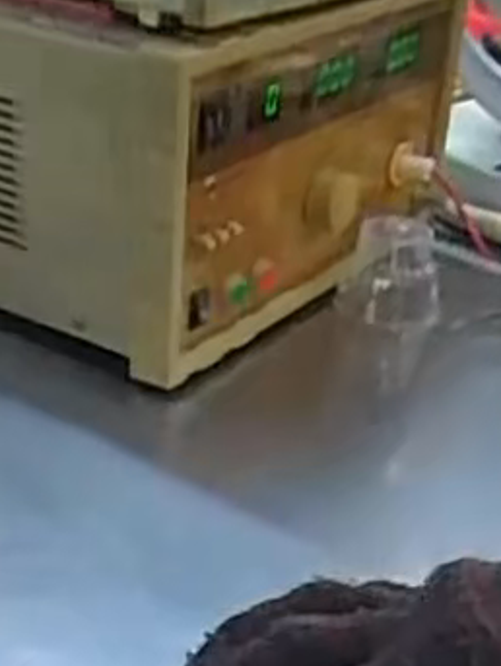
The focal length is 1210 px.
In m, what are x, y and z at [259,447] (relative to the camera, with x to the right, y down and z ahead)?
(0.005, 0.065, 0.681)

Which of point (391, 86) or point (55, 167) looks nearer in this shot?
point (55, 167)

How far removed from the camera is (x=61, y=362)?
65.7 cm

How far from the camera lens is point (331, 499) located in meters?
0.700

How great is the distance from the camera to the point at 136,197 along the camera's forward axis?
618 millimetres

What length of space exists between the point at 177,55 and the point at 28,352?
0.190 metres

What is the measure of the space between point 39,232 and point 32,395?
87 mm

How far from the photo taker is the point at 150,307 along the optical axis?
635 millimetres

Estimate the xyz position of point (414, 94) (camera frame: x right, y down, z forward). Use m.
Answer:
(0.107, -0.156, 0.827)

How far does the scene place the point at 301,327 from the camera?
733 mm

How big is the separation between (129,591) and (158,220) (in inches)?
8.15

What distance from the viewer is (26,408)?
2.043 ft

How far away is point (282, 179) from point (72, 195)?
0.410ft

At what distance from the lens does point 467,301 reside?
30.49 inches

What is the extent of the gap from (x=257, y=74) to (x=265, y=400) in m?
0.178

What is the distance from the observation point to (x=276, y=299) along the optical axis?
0.713m

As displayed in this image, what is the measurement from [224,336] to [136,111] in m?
0.144

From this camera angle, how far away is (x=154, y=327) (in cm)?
63.8

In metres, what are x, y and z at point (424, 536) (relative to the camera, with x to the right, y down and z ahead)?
(0.103, 0.121, 0.713)

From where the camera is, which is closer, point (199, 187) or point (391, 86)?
point (199, 187)
